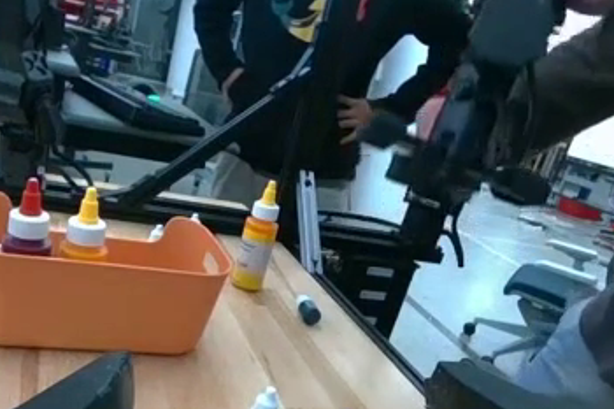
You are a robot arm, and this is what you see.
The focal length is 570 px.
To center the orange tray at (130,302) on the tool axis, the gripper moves 9.1 cm left and 11.0 cm down.
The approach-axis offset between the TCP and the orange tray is 30.5 cm.
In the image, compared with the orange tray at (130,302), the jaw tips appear lower.
